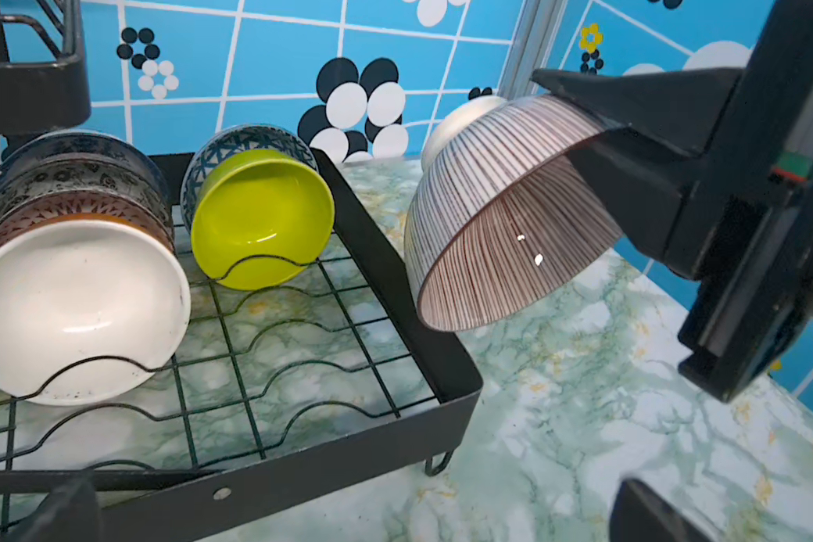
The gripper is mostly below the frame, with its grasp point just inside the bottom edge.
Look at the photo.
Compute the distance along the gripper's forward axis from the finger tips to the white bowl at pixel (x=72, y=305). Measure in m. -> 0.216 metres
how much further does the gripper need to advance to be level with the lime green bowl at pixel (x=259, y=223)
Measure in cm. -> 33.0 centimetres
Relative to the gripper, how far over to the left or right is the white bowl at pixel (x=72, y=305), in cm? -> 17.6 centimetres to the left
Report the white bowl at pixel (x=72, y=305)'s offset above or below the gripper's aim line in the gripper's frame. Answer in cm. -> 11.6 centimetres down
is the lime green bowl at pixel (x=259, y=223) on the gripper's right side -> No
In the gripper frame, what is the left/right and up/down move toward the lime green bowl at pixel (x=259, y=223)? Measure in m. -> 0.071 metres to the left and 0.120 metres down
